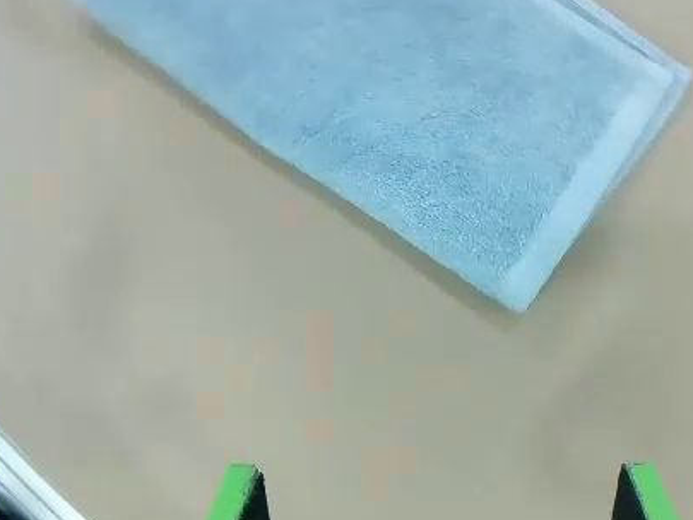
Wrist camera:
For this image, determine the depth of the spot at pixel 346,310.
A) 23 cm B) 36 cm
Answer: B
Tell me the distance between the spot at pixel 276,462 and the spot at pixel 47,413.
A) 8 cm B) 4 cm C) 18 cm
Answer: C
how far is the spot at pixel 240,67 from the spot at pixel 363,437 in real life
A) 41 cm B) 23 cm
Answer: B
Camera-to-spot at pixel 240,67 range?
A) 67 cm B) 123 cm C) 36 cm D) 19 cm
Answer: C
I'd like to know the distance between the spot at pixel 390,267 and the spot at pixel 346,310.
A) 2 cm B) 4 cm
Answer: B
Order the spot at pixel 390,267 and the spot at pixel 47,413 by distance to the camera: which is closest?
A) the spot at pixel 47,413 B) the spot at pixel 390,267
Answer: B
